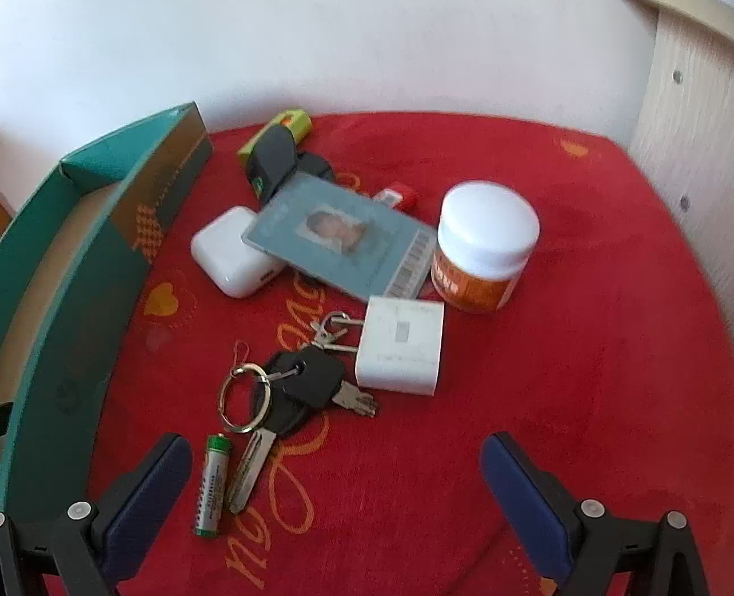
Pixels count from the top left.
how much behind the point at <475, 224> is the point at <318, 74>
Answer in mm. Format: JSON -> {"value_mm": 147}
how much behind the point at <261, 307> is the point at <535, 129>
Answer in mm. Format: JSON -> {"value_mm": 96}
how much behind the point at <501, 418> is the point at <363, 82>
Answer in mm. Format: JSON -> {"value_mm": 155}
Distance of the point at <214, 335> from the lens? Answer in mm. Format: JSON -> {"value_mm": 163}
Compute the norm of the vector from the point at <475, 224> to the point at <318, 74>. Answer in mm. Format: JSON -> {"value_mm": 246}
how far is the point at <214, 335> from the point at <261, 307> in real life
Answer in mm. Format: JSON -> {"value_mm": 28}
